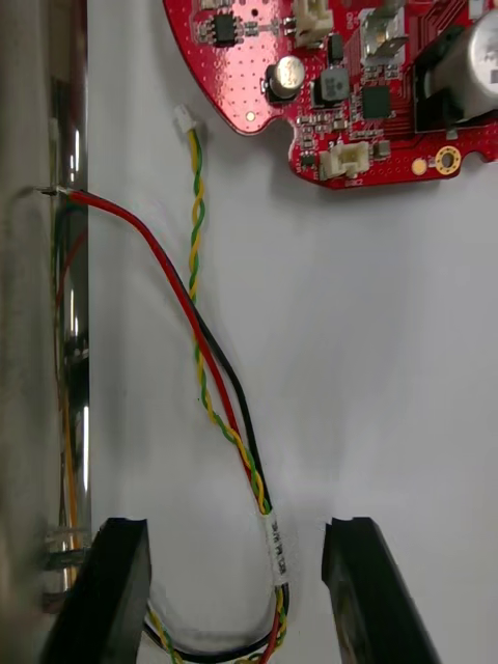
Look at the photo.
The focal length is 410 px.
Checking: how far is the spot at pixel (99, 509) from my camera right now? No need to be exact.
I'd estimate 12cm.
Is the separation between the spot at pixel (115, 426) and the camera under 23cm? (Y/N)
Y.
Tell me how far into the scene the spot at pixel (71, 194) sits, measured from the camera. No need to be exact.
I'd estimate 10cm.
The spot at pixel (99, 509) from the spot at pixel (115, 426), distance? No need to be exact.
My estimate is 3cm.
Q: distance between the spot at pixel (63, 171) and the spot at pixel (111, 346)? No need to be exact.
It's about 5cm.
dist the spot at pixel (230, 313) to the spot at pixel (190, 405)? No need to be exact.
~3cm
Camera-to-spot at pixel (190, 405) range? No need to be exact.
11cm.
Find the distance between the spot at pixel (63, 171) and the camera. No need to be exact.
I'd say 10cm.
